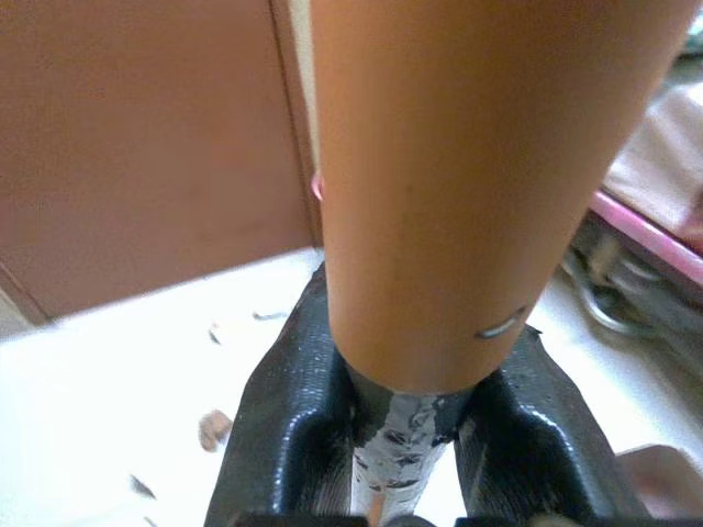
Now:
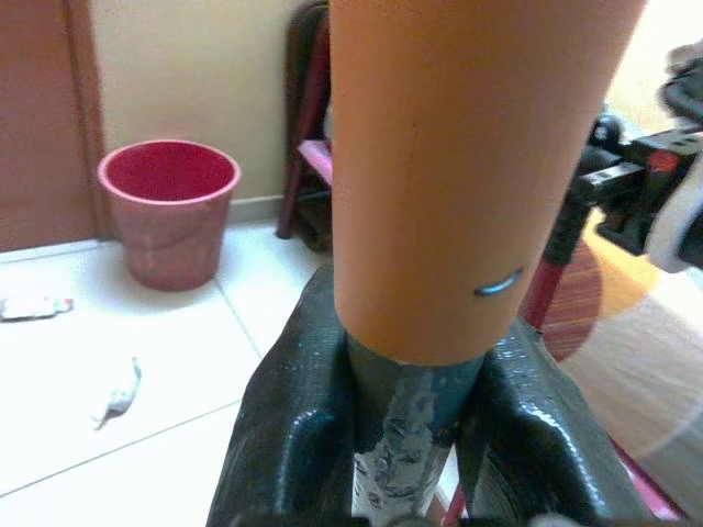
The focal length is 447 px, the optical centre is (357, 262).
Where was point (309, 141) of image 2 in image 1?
hidden
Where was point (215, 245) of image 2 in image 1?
hidden
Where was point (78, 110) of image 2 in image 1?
[293, 139]
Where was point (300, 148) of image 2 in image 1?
hidden
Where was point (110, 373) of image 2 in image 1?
hidden
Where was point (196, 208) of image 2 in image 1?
hidden
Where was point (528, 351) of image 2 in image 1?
on the gripper
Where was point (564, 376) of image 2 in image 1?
on the gripper
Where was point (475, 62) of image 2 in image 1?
on the gripper
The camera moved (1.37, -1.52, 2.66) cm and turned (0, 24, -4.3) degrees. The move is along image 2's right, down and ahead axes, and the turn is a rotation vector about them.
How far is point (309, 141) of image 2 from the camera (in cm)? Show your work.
Same point in image 1: hidden, so can't triangulate
Depth by eye: about 113.5 cm
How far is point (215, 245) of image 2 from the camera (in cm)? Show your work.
Same point in image 1: hidden, so can't triangulate
Depth by eye: about 108.1 cm
